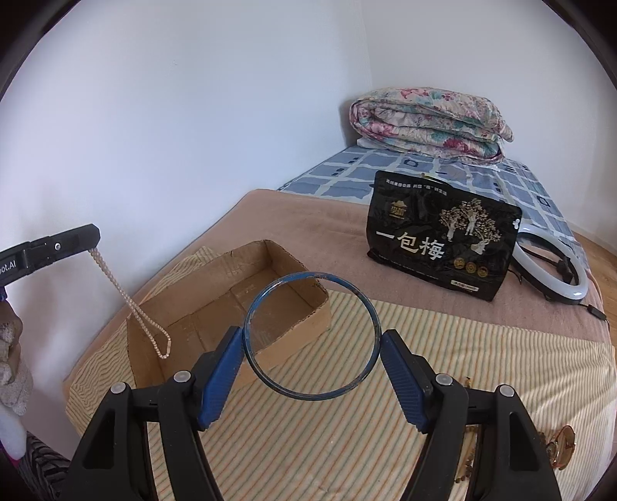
- Find the distance between the point at <319, 83> and the camera.
Options: 735 mm | 1570 mm | 3352 mm | 7157 mm
- 735 mm
- Distance to the point at <292, 238> exceeds distance to the point at <447, 231> by how much?
Options: 91 mm | 618 mm | 173 mm | 327 mm
- 173 mm
- What's the depth of the point at <241, 429> in this frame?
Options: 303 mm | 216 mm
- 216 mm
- Which is farther from the spot the photo was taken from, the point at <459, 360> or the point at <249, 266>?
Options: the point at <459, 360> | the point at <249, 266>
- the point at <249, 266>
- How much distance separates the camera from the point at <307, 67>?
Options: 396 mm | 645 mm
- 645 mm
- How much is the distance from the point at <447, 231> to the point at <241, 429>?
Options: 612 mm | 376 mm
- 376 mm
- I'm wondering how far the point at <292, 238> is from the point at <307, 67>.
Options: 1848 mm | 2998 mm | 1140 mm | 702 mm
- 702 mm
